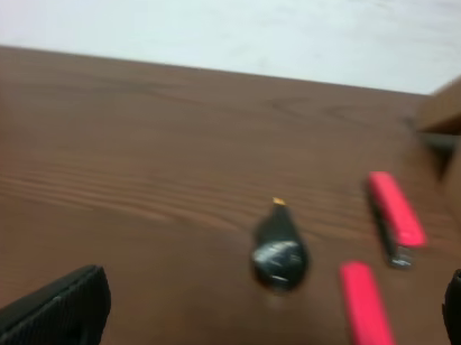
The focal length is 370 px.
What's your best estimate of how long the black bottle is? (in inches) ~2.3 inches
Tell me the width of the black bottle in the real world. (in inches) ~1.6 inches
